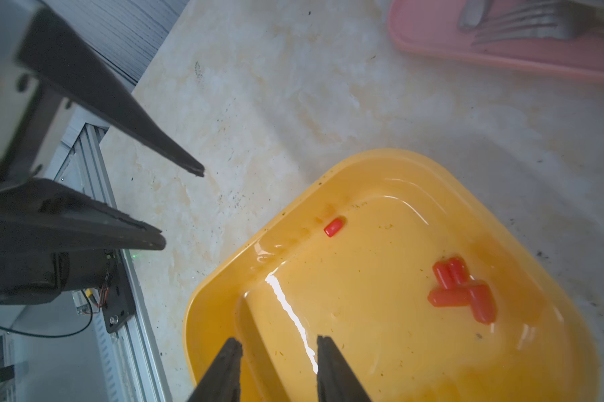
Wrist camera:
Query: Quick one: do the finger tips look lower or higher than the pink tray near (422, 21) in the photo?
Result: lower
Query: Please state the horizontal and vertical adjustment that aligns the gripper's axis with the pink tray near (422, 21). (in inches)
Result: 4.8 in to the right / 5.5 in up
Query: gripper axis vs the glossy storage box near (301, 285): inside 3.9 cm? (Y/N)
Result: N
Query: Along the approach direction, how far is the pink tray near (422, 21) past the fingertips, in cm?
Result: 18.4 cm
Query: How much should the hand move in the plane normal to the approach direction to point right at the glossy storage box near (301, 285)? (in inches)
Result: 0.8 in to the right / 3.0 in down
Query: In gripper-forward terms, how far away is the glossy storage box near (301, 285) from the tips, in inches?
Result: 4.3 in
